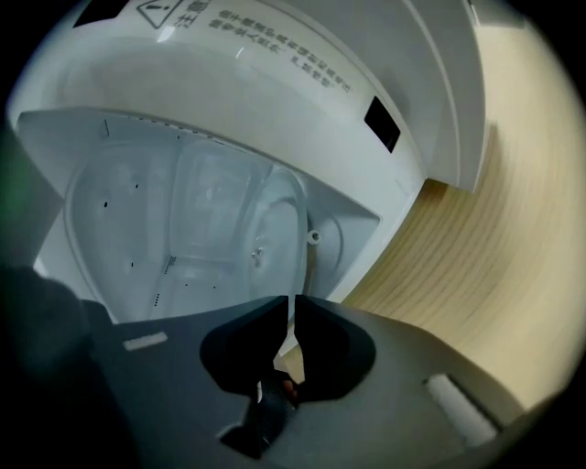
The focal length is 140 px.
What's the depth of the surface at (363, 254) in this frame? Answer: 78mm
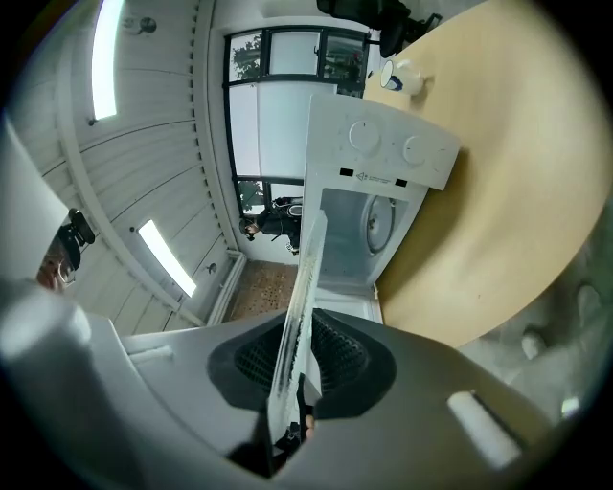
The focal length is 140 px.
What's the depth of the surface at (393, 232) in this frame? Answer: 308mm
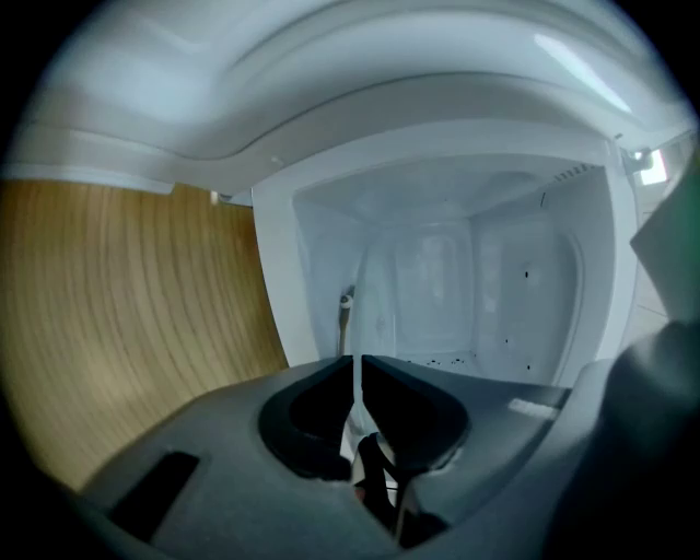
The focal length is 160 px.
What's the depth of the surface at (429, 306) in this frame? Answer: 264mm
